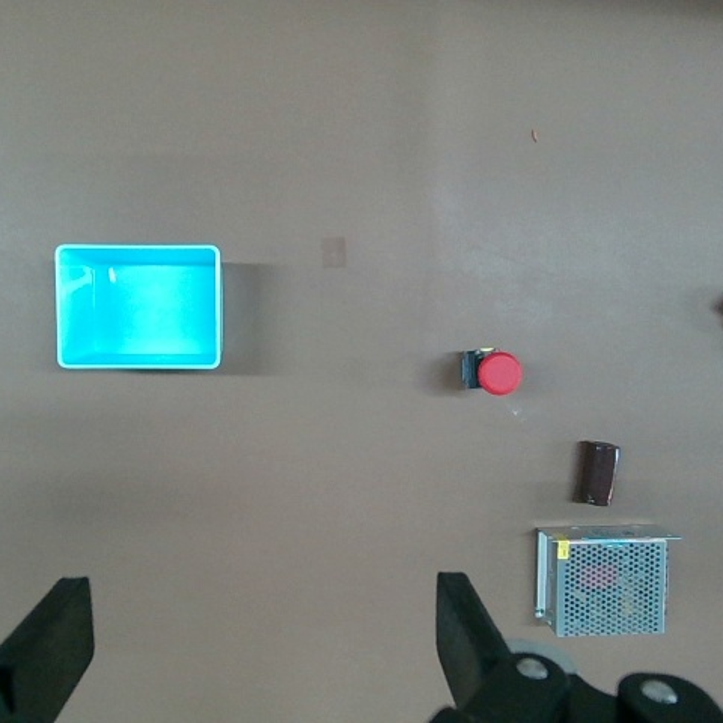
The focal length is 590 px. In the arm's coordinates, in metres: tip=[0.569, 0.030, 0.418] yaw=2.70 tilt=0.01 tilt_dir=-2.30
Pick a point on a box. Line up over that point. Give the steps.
Box: pixel (136, 250)
Where the gripper would land: (293, 396)
Error right in the image: about -0.137 m
Error up in the image: about 0.142 m
Image right, in the arm's axes = (cos(yaw), sin(yaw)) = (cos(2.70), sin(2.70)) = (-0.904, 0.427)
Image up, in the arm's axes = (-sin(yaw), cos(yaw)) = (-0.427, -0.904)
Move = error right * image right + error up * image up = -0.137 * (-0.904, 0.427) + 0.142 * (-0.427, -0.904) = (0.063, -0.187) m
Goal = tip + move = (0.569, 0.030) + (0.063, -0.187) = (0.632, -0.157) m
Length of the move = sqrt(0.063^2 + (-0.187)^2) = 0.197 m
Lined up before moving (within 0.02 m)? 0.197 >= 0.02, so no
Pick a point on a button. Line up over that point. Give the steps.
Button: pixel (496, 374)
Where the gripper would land: (293, 396)
Error right in the image: about 0.180 m
Error up in the image: about 0.026 m
Image right, in the arm's axes = (cos(yaw), sin(yaw)) = (cos(2.70), sin(2.70)) = (-0.904, 0.427)
Image up, in the arm's axes = (-sin(yaw), cos(yaw)) = (-0.427, -0.904)
Move = error right * image right + error up * image up = 0.180 * (-0.904, 0.427) + 0.026 * (-0.427, -0.904) = (-0.174, 0.053) m
Goal = tip + move = (0.569, 0.030) + (-0.174, 0.053) = (0.395, 0.083) m
Length of the move = sqrt((-0.174)^2 + 0.053^2) = 0.182 m
Lined up before moving (within 0.02 m)? 0.182 >= 0.02, so no
